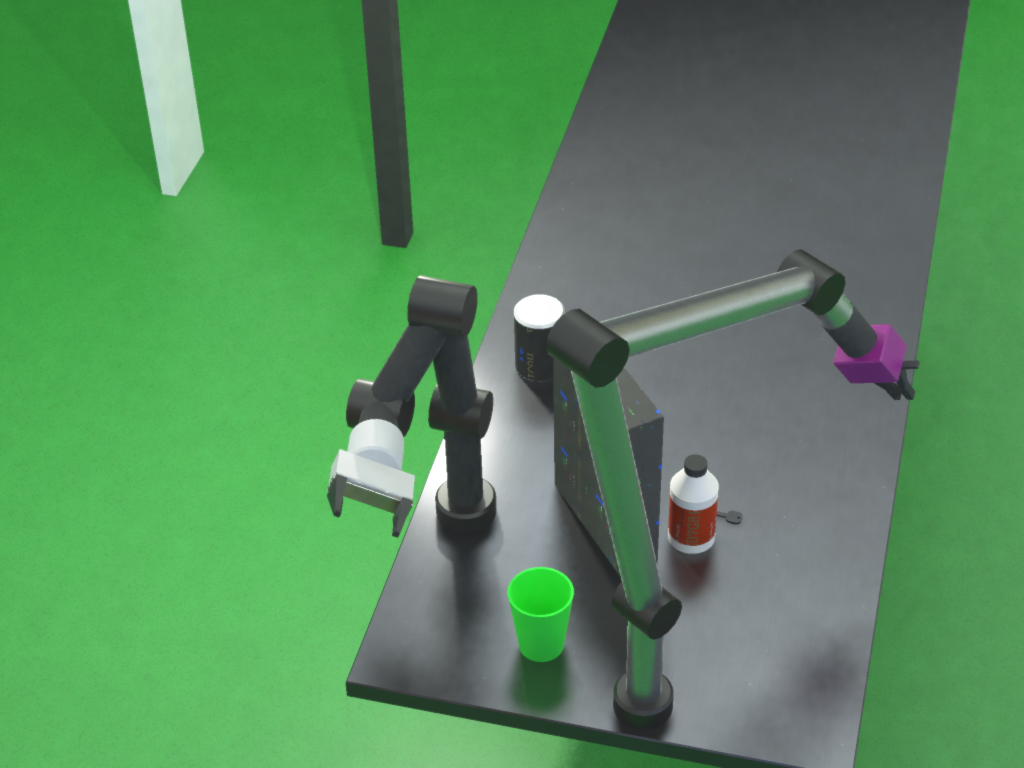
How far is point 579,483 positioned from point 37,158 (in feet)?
7.260

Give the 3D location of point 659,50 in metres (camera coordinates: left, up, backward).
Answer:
(-0.264, 0.596, -3.501)

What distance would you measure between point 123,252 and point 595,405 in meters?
2.362

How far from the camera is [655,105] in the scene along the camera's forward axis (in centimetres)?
337.4

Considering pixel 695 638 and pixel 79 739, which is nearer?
pixel 695 638

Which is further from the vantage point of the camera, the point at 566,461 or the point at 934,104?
the point at 934,104

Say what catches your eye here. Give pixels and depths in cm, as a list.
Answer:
- can (534, 336): 279.5 cm
- bottle (693, 507): 254.3 cm

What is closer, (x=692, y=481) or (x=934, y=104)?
(x=692, y=481)

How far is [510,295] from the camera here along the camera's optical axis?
118.32 inches

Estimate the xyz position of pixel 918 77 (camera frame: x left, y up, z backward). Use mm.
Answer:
(-710, 535, -3421)

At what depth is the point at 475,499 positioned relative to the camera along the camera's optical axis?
2621 millimetres

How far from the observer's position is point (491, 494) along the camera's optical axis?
2.642 meters

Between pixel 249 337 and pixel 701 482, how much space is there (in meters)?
1.598

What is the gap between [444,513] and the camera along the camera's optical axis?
2.624 m

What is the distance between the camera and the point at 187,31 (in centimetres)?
476.2

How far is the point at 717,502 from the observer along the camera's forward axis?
2.571 metres

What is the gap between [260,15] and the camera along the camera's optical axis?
4.809 m

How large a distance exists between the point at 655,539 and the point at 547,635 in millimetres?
213
